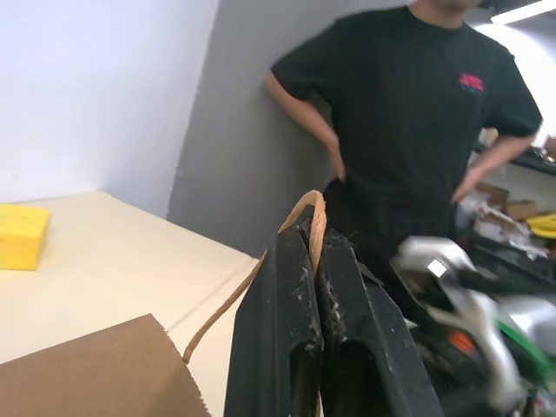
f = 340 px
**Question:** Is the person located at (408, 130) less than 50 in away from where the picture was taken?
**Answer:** Yes

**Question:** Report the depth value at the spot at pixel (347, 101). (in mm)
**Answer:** ~873 mm

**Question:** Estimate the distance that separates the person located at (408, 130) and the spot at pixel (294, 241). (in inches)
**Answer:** ~34 in

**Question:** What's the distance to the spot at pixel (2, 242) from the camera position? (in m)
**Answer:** ~0.43 m

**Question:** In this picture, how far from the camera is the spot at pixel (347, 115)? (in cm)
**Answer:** ~88 cm

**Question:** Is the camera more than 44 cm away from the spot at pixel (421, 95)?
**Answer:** Yes

